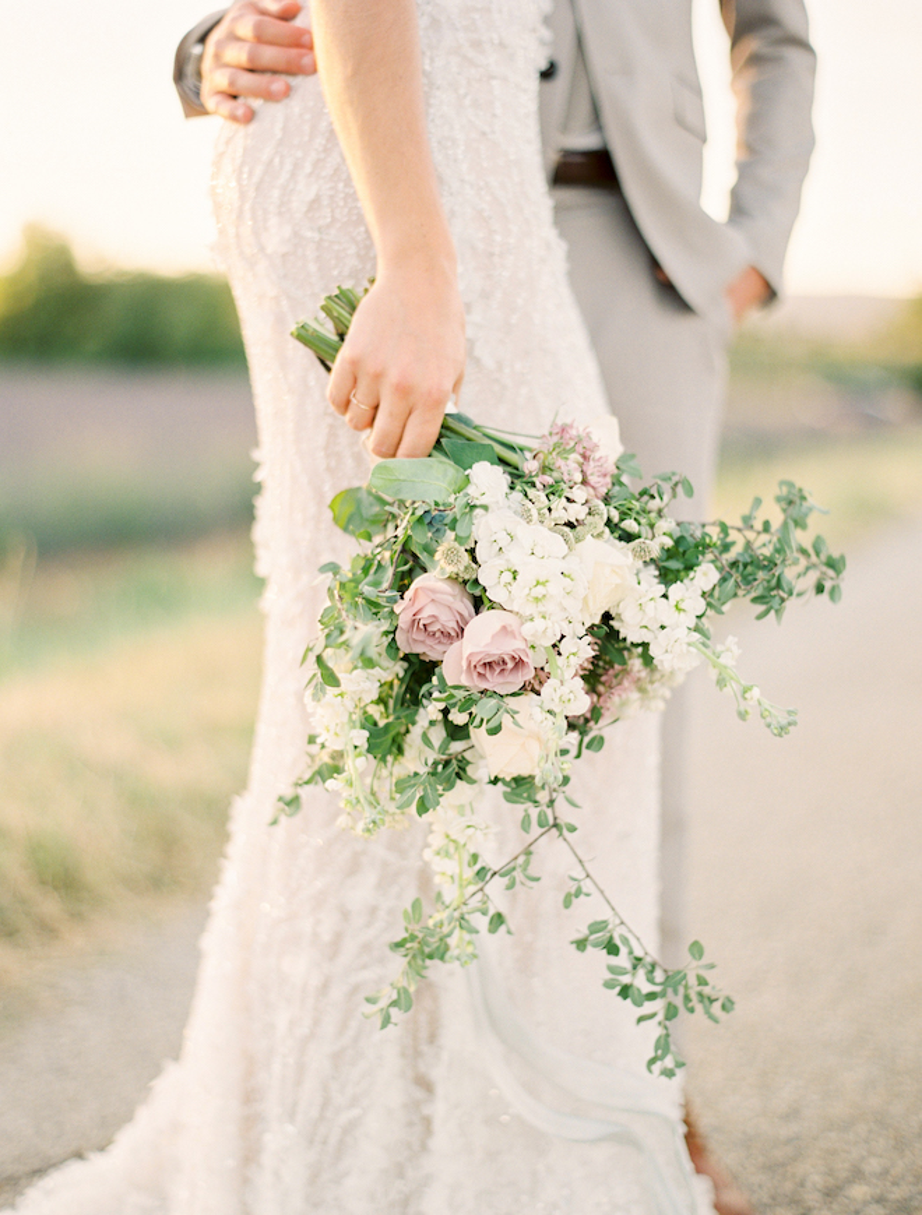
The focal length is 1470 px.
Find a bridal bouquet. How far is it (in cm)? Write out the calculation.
Pixel: (521, 664)
Opposite edges: (404, 1010), (566, 423)
Apparent span = sqrt((566 - 404)^2 + (1010 - 423)^2) = 609 px
Actual span ≈ 41.6 cm
Distance from the camera = focal length * actual span / apparent span = 1470 * 41.6 / 609 = 100.4 cm
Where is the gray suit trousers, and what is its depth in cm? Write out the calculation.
Pixel: (654, 426)
Opposite edges: (620, 197), (682, 962)
Apparent span = sqrt((682 - 620)^2 + (962 - 197)^2) = 768 px
Actual span ≈ 65.8 cm
Distance from the camera = focal length * actual span / apparent span = 1470 * 65.8 / 768 = 125.9 cm
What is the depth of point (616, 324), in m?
1.253
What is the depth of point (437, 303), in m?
1.054
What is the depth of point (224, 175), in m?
1.161
